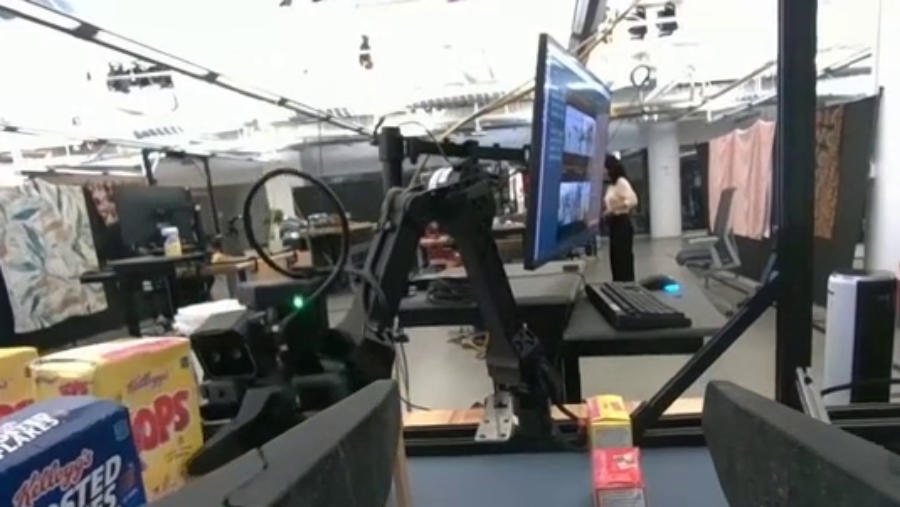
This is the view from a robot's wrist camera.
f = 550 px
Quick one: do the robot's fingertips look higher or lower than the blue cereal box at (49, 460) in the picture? Higher
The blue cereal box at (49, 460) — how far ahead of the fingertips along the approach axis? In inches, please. About 2.4 inches
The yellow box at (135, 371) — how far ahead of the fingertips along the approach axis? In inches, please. About 7.2 inches
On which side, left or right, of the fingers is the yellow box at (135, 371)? Left
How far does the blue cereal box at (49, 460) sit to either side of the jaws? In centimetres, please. 17.0 centimetres left
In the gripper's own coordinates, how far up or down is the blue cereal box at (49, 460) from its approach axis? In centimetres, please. 5.9 centimetres down
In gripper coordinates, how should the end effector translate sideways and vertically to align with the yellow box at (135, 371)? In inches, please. 8.8 inches left; 3.3 inches down
